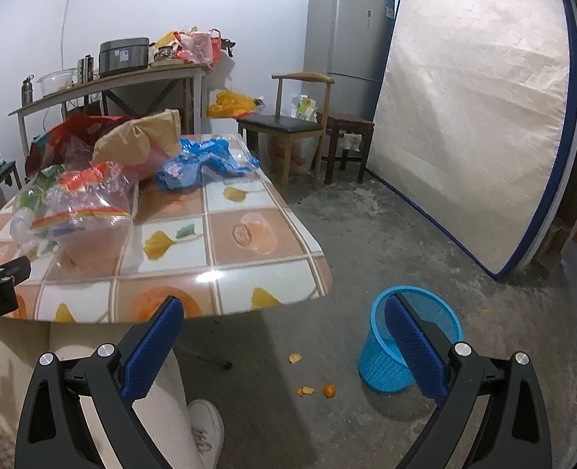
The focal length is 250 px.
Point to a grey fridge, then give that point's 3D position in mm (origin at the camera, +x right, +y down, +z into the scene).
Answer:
(346,35), at (470, -1562, 1462)

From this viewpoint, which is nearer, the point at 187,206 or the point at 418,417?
the point at 187,206

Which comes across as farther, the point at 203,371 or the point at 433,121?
the point at 433,121

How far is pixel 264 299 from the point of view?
0.22 metres

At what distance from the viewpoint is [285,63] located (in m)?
2.03

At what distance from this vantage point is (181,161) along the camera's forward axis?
0.37 metres

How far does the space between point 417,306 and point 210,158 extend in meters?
0.62

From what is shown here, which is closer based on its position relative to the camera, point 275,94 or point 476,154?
point 476,154

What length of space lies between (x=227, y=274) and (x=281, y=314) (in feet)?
1.88

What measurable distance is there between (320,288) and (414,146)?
5.147 ft

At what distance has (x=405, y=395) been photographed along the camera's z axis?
1.743 feet

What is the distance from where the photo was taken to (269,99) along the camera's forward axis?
221.4 centimetres

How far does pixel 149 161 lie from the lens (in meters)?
0.30

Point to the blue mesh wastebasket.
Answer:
(382, 358)

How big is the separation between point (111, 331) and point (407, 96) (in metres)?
1.92

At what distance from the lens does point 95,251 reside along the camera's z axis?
206mm

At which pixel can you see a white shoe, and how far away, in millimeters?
(205, 423), 395 millimeters

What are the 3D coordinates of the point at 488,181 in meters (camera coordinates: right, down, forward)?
(1.038, -0.267, 0.956)

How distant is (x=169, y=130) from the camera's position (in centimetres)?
29.4

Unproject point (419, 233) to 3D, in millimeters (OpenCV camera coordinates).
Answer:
(722, -1, 1239)

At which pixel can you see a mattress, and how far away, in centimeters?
(467,104), 99.2 centimeters
